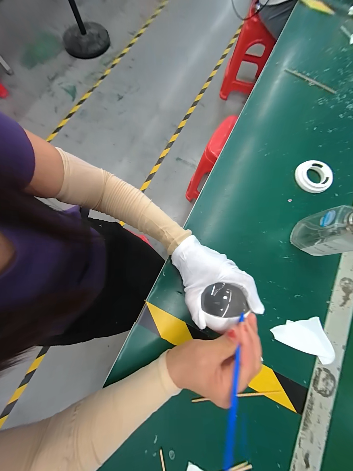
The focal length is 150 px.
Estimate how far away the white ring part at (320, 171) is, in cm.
32.6
